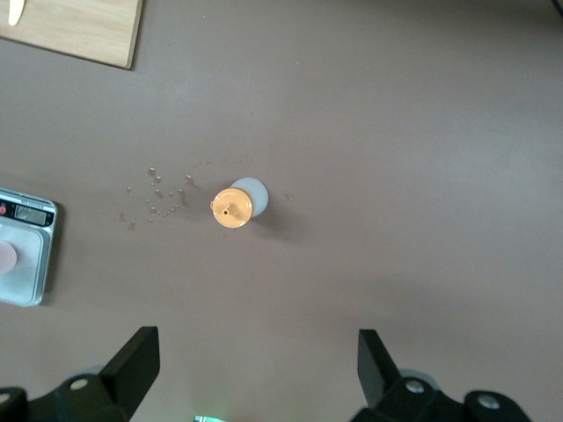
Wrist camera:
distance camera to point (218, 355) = 65.1 centimetres
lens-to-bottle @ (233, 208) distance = 45.0 centimetres
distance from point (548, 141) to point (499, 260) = 22.2 centimetres
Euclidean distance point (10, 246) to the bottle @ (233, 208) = 43.8 centimetres
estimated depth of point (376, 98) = 57.9 centimetres
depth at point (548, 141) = 58.0 centimetres
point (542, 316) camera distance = 62.1 centimetres
